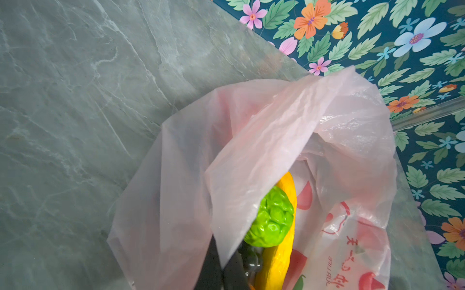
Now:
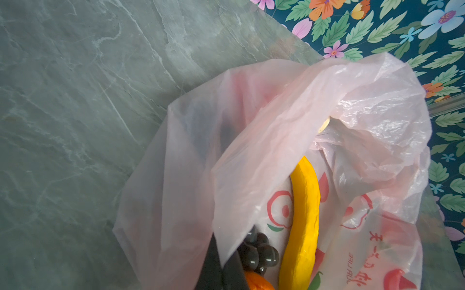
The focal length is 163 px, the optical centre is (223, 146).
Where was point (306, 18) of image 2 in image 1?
[292, 37]
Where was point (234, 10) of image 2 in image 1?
[224, 30]
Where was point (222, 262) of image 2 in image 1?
on the gripper
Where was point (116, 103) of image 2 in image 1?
[112, 120]
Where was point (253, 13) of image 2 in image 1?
[242, 33]
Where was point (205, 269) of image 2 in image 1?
on the gripper
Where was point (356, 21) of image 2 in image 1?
[337, 40]
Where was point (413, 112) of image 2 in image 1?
[380, 127]
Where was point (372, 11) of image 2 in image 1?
[350, 32]
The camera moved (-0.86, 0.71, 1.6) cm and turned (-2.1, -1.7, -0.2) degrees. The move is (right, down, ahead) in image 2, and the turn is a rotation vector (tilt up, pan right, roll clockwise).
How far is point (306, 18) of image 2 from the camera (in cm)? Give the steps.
In image 1: (292, 37)
Lens distortion: small, but non-square pixels can throw off triangulation
Depth ≈ 38.5 cm
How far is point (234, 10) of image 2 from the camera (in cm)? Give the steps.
In image 1: (224, 30)
Lens distortion: small, but non-square pixels can throw off triangulation
Depth ≈ 29.7 cm
